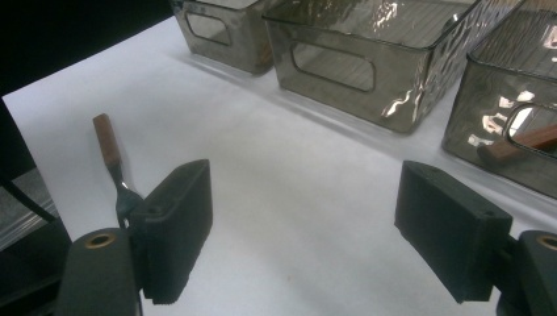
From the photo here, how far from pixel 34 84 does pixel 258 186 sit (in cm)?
42.9

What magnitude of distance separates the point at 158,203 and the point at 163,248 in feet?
0.037

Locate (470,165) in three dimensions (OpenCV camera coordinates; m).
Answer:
(0.139, 0.005, 0.204)

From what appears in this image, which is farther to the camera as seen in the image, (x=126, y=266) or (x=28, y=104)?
(x=28, y=104)

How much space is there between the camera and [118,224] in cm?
22.5

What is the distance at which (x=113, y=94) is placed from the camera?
1.214 feet

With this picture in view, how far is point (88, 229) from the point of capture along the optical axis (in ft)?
0.746

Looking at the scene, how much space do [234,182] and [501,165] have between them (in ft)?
0.621

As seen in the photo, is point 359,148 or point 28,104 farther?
point 28,104

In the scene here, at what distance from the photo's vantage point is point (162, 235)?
6.6cm

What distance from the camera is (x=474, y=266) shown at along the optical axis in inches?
2.55

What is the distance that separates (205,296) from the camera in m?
0.176

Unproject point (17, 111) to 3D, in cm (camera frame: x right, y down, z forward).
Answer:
(-35.5, -6.4, 38.6)

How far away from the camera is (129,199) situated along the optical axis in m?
0.238

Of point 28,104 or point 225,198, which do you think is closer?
point 225,198

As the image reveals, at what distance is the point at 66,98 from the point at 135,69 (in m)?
0.099

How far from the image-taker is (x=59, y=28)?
909mm
